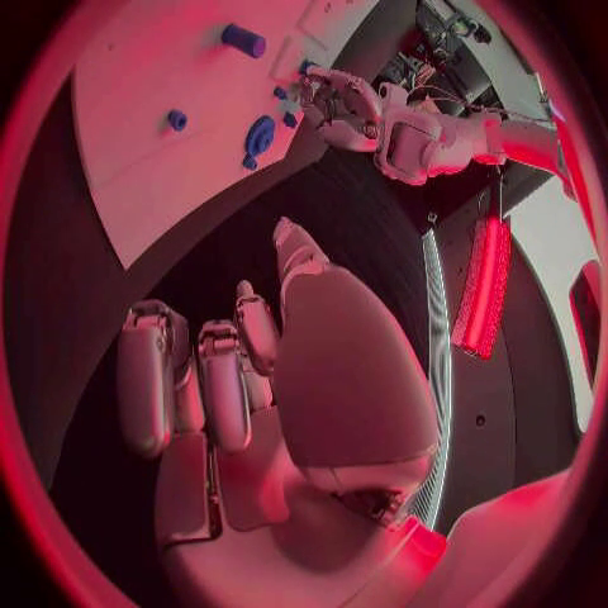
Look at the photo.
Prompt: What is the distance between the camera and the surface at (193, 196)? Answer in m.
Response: The depth is 0.200 m.

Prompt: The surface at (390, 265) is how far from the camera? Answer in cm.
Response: Looks like 139.2 cm.

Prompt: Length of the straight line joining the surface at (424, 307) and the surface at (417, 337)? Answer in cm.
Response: 44.7 cm or so.

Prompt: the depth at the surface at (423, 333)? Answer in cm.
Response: Depth: 139.2 cm.

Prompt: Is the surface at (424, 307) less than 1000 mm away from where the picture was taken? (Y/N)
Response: N.

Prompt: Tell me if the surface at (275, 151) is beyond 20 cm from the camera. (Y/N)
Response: Y.

